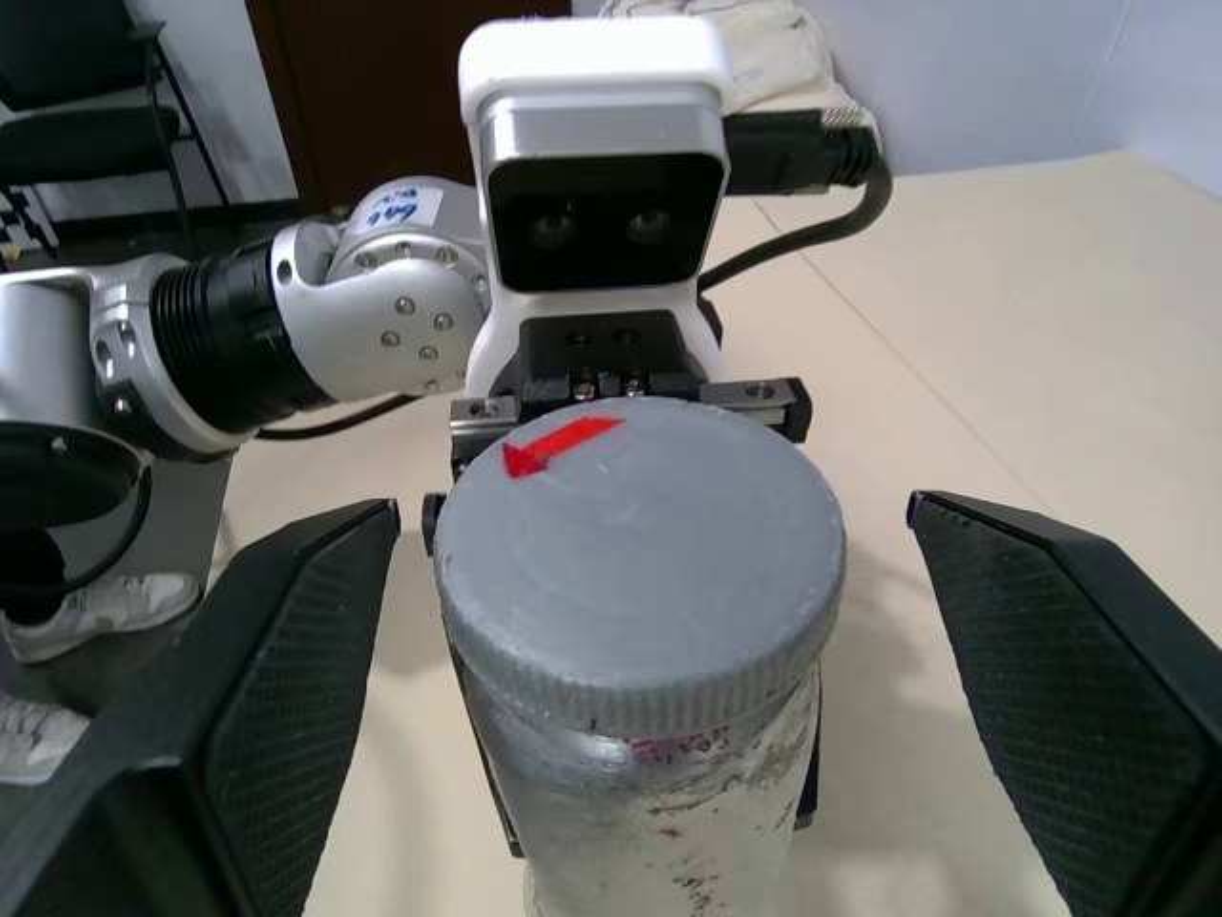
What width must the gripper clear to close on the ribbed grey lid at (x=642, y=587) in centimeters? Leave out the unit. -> 4.4
